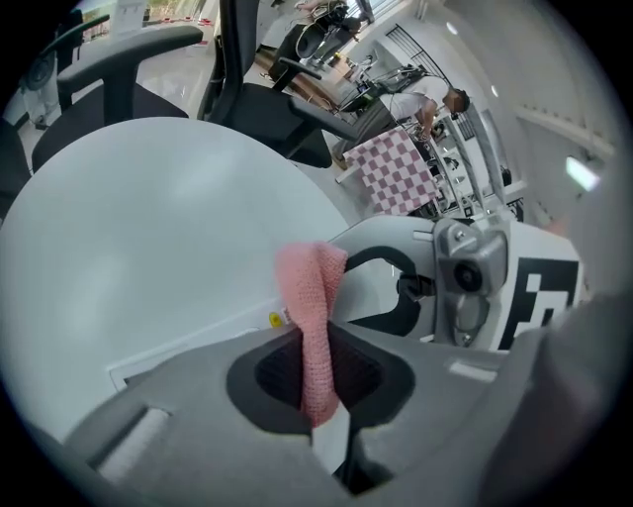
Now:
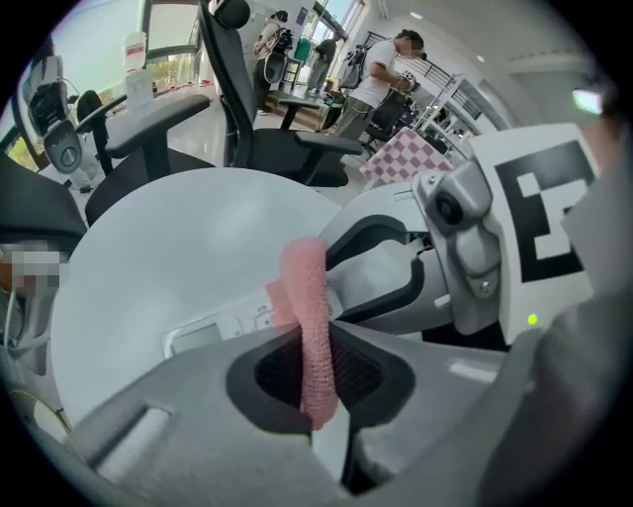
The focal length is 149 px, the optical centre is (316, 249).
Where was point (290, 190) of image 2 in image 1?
[274, 167]
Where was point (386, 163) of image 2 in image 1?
[370, 155]
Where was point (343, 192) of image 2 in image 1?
[323, 173]
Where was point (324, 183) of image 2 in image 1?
[307, 160]
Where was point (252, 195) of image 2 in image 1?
[225, 165]
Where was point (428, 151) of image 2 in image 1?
[415, 156]
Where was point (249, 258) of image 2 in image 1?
[211, 257]
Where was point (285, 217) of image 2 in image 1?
[263, 203]
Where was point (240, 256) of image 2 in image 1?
[199, 253]
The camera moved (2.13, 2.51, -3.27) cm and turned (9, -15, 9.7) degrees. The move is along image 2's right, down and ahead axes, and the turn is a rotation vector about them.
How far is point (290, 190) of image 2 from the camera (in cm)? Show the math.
Same point in image 1: (274, 167)
Lens distortion: too large to triangulate
Depth ≈ 21.0 cm
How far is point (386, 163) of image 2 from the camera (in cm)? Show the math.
Same point in image 1: (370, 155)
Lens distortion: too large to triangulate
Depth ≈ 112.4 cm
